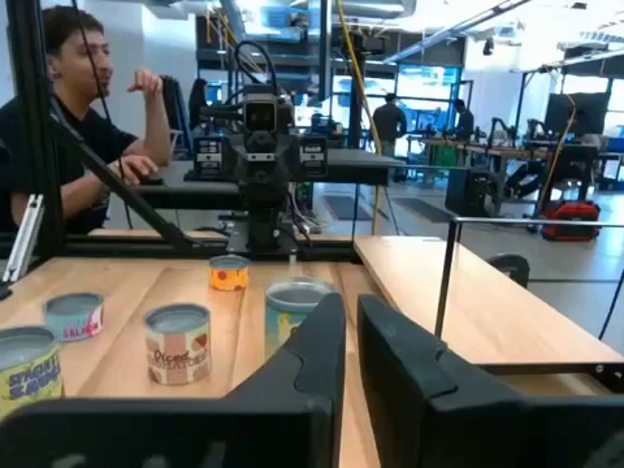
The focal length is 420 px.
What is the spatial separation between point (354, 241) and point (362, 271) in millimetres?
72

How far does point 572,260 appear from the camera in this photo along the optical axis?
351.3 cm

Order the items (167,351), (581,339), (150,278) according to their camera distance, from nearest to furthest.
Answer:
(167,351)
(581,339)
(150,278)

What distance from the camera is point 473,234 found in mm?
4017

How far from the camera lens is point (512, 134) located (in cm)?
427.2

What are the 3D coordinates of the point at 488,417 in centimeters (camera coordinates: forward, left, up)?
(4.5, -1.9, -2.0)

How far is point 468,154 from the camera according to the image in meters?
4.615

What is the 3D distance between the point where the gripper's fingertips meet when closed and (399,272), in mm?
511

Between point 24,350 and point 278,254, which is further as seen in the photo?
point 278,254

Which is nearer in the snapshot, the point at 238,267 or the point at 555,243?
the point at 238,267

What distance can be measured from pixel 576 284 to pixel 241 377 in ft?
10.840

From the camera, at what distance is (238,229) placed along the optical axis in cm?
83.8

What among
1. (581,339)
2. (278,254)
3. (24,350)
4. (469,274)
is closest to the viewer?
(24,350)

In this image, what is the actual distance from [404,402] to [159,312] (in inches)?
14.97

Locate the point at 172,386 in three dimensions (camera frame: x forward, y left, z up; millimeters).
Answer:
(403, 134, -147)

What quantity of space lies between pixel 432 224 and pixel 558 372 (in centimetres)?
348.5

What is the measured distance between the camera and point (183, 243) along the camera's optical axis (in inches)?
29.36

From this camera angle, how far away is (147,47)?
200.59 inches

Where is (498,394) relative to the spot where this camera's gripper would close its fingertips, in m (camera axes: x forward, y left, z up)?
(-0.053, -0.013, -0.002)

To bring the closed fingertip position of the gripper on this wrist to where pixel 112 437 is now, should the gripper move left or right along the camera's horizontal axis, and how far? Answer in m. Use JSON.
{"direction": "left", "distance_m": 0.029}

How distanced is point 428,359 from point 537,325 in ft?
1.527

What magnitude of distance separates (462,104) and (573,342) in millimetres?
4791

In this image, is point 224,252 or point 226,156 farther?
point 224,252

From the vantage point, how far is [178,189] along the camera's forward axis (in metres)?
1.075

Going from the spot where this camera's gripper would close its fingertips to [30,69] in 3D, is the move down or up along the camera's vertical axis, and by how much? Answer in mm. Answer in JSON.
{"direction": "up", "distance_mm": 273}

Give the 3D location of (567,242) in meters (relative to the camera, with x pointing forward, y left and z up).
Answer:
(4.007, -2.471, -0.082)

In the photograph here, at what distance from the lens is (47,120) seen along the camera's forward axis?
0.669 metres
